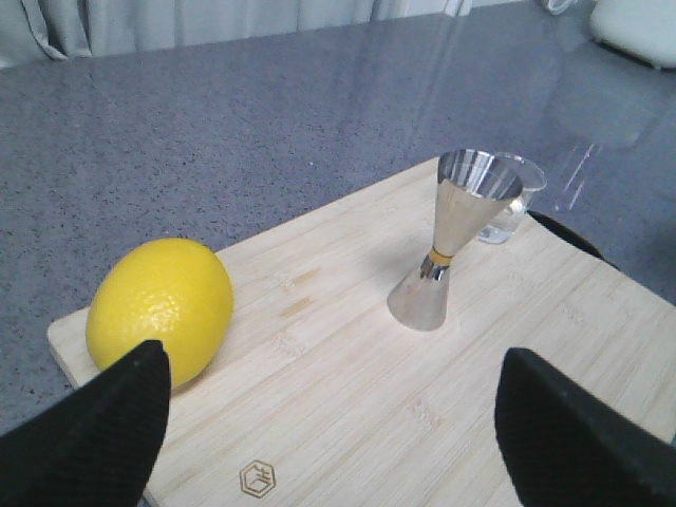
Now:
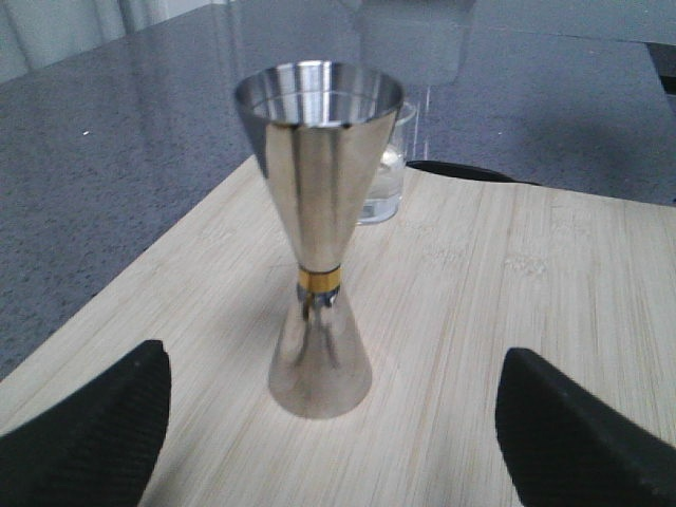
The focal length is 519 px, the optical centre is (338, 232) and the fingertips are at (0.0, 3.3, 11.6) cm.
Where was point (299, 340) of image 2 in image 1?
[415, 283]
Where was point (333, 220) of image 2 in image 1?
[458, 233]
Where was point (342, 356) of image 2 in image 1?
[434, 303]
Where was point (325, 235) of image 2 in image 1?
[452, 237]
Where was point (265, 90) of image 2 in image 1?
[455, 157]
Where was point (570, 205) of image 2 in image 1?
[631, 292]
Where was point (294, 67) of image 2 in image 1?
[475, 151]
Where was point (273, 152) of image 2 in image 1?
[444, 190]
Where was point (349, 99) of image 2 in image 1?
[495, 179]
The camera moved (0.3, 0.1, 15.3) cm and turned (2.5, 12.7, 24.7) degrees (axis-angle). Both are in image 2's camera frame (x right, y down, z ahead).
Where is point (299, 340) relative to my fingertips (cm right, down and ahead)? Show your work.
In image 1: (415, 283)
Lens distortion: small
Without the rotation = (415, 283) rotated by (-2.5, -12.7, -24.7) degrees = (322, 292)
Shift in y = 292 - 340 = -48 px
Pixels from centre = 292 - 232 = 60 px
Depth = (focal length * move down - pixels from centre * move ahead) / shift = (519 * 0.1 - 60 * 15.3) / (-48) = (51.9 - 918) / (-48) = -866.1 / (-48) = 18.0 cm
Right of the camera = (x - centre x) * depth / focal length = (299 - 338) * 18.0 / 519 = -1.4 cm
Down from the camera = (y - centre y) * depth / focal length = (340 - 232) * 18.0 / 519 = 3.7 cm
From the fingertips = (right, down, depth) - fingertips = (-1.4, 3.7, 18.0) - (0.0, 3.3, 11.6) = (-1.4, 0.4, 6.4) cm
If I closed now, would that point be between the fingertips? no
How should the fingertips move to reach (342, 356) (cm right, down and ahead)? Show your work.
In image 1: (434, 303)
Lens distortion: small
Without the rotation = (434, 303) rotated by (-2.5, -12.7, -24.7) degrees = (347, 302)
Shift in y = 302 - 356 = -54 px
Pixels from centre = 302 - 232 = 70 px
Depth = (focal length * move down - pixels from centre * move ahead) / shift = (519 * 0.1 - 70 * 15.3) / (-54) = (51.9 - 1071) / (-54) = -1019.1 / (-54) = 18.9 cm
Right of the camera = (x - centre x) * depth / focal length = (342 - 338) * 18.9 / 519 = 0.1 cm
Down from the camera = (y - centre y) * depth / focal length = (356 - 232) * 18.9 / 519 = 4.5 cm
From the fingertips = (right, down, depth) - fingertips = (0.1, 4.5, 18.9) - (0.0, 3.3, 11.6) = (0.1, 1.2, 7.3) cm
If I closed now, would that point be between the fingertips? no
